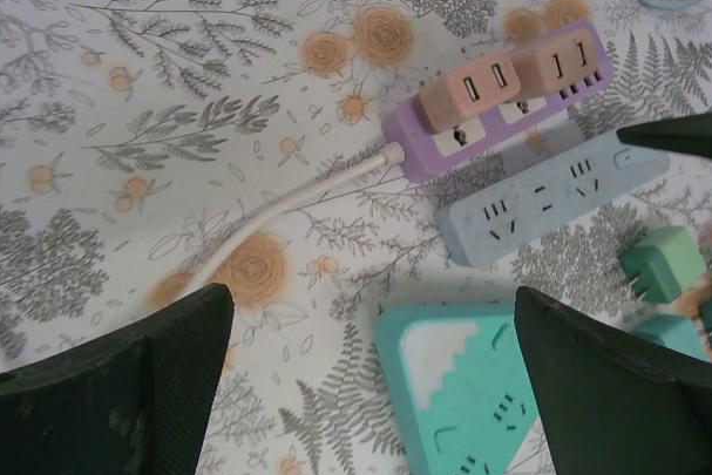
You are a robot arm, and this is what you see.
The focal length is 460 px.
Q: Trimming the image upward from its lower edge, which of the purple power strip or the plug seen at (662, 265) is the first to be trimmed off?
A: The plug
Q: Does a leftward nudge carry the socket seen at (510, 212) toward the centre or away from the centre of the image?
A: Toward the centre
Q: If this image were mirrored top-to-bottom, would the plug then be to the left or right of the socket?
A: Right
Q: If this photo were mirrored by mistake, on which side of the purple power strip would the plug appear, right or left?
A: Left
Q: Turn the image a quarter turn anticlockwise: which of the purple power strip or the plug is then nearer the left-hand edge?
A: The purple power strip
